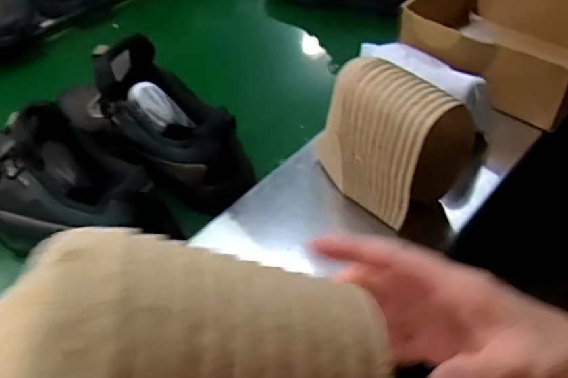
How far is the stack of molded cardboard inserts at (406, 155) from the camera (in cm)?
59.6
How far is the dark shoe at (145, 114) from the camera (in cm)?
67.9
